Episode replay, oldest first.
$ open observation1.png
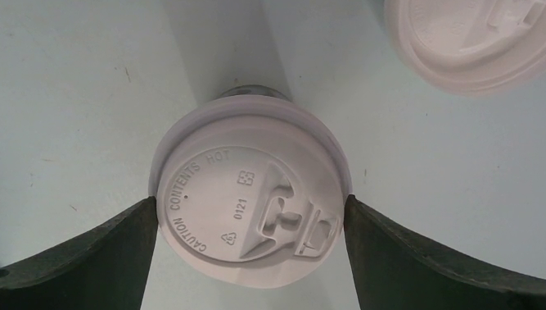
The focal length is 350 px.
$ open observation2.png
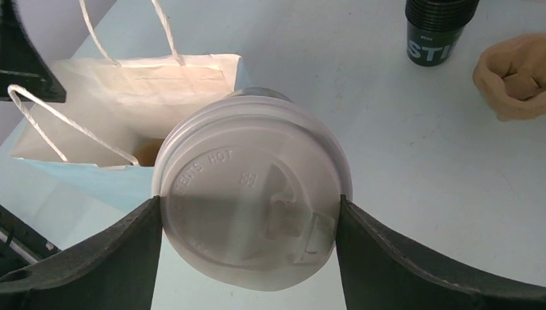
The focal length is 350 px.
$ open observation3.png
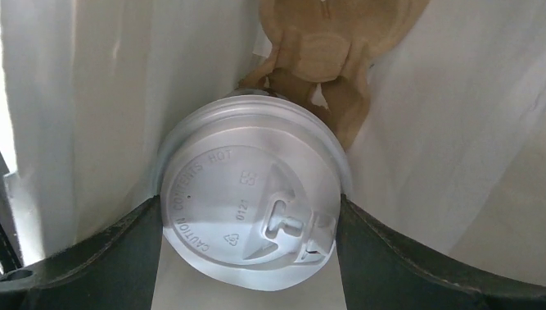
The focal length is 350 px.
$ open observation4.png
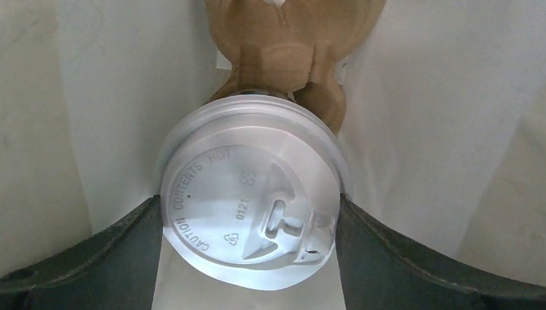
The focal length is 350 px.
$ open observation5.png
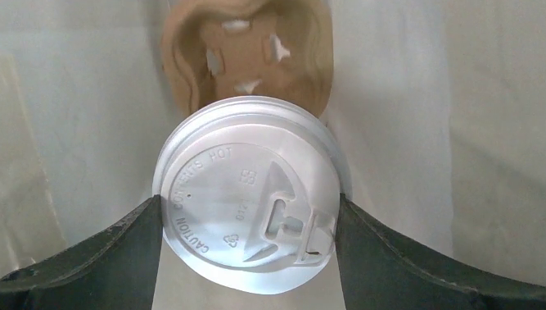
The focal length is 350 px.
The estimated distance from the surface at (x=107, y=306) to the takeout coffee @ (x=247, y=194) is 3 in.
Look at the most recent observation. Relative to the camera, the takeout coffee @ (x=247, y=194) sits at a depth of 6 in.
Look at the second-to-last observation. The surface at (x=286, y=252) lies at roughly 6 in from the camera.
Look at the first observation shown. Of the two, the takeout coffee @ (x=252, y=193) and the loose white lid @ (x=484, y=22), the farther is the loose white lid.
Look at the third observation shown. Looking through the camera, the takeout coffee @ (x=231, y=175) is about 5 in away.
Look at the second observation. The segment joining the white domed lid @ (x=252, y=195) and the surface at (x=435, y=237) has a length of 16 in.
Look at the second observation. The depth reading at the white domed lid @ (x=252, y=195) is 5 in.
